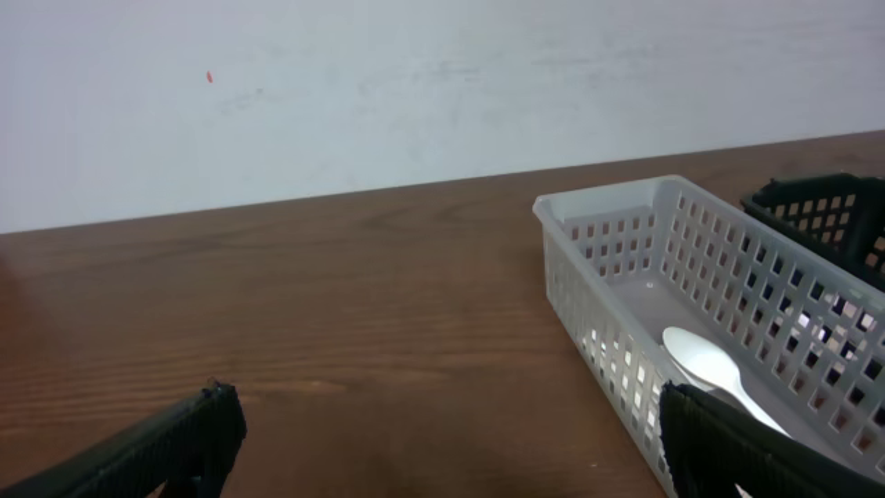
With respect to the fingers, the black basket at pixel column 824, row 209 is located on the right.
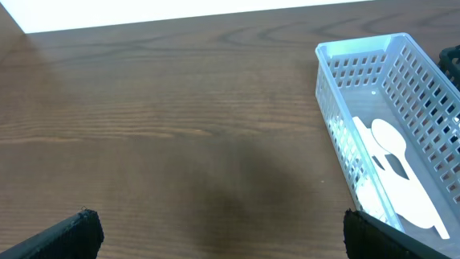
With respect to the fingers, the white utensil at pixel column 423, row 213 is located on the right.
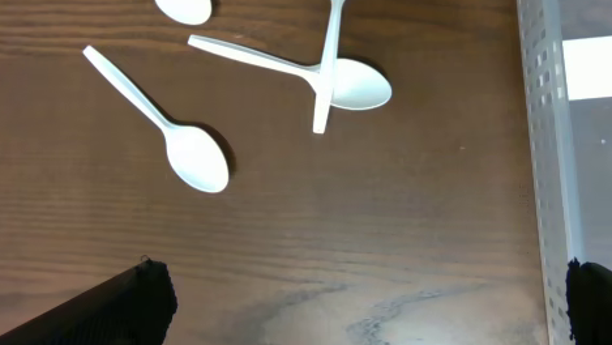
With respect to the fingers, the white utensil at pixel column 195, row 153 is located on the left.
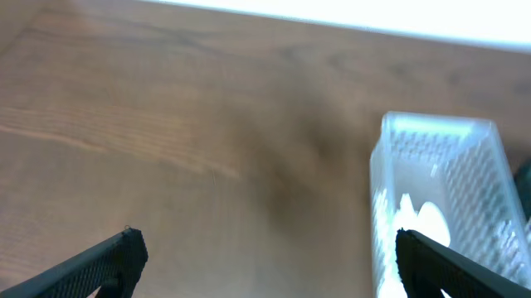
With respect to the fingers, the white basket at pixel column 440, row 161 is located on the right.
